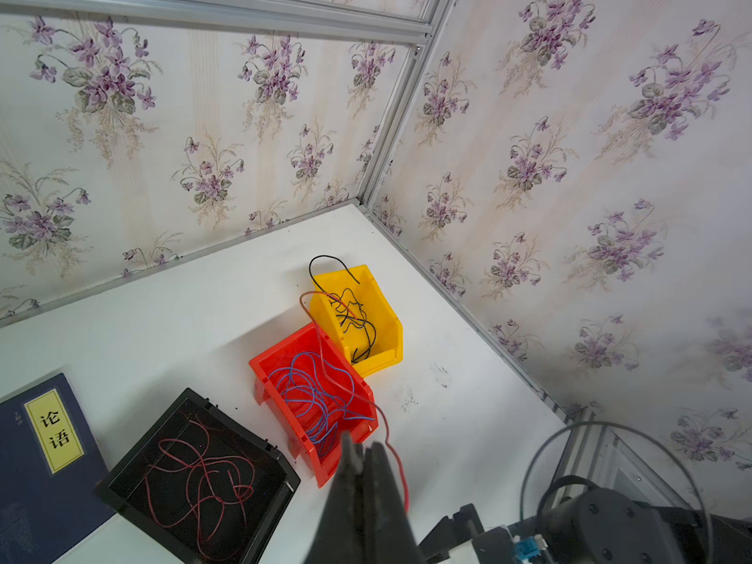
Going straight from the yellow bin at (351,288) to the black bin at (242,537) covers 384 mm.
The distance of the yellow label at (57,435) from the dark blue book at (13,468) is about 41 mm.
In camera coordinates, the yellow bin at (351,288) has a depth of 623 mm.
